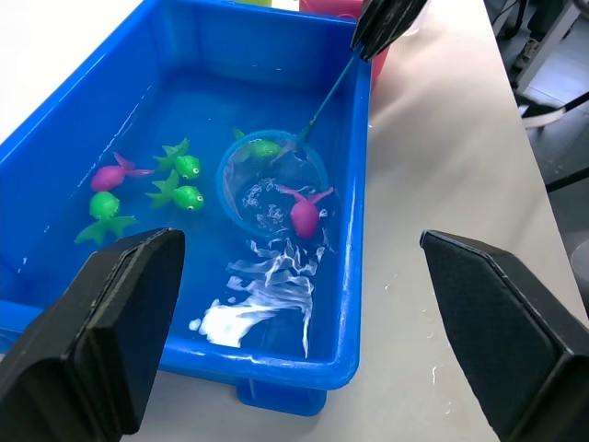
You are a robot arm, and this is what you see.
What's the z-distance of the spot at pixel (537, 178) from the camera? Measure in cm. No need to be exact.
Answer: 33 centimeters
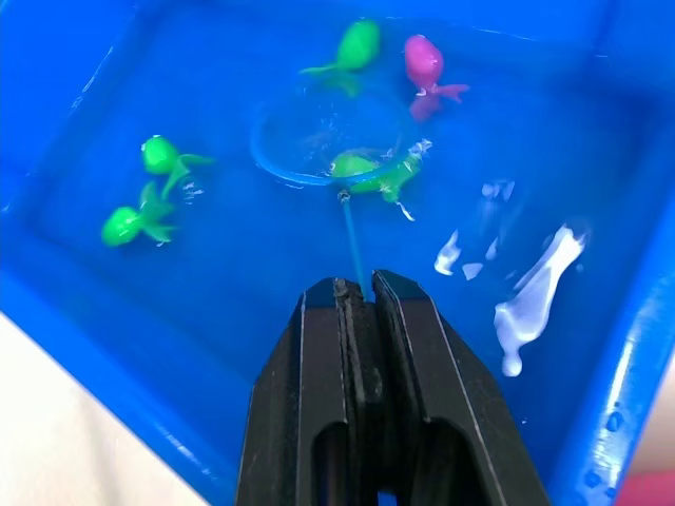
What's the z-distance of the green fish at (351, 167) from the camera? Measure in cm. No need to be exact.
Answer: 15 centimeters
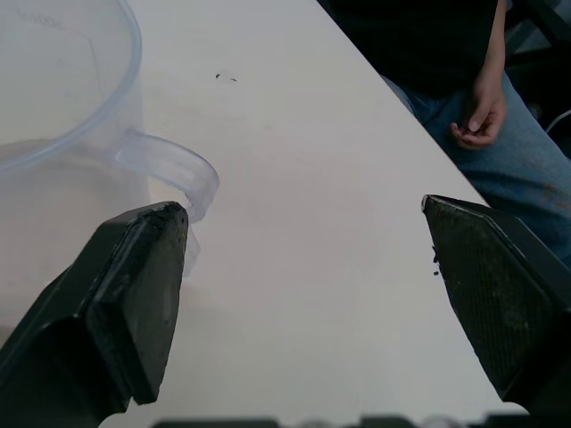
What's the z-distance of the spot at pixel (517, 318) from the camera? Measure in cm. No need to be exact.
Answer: 6 centimeters
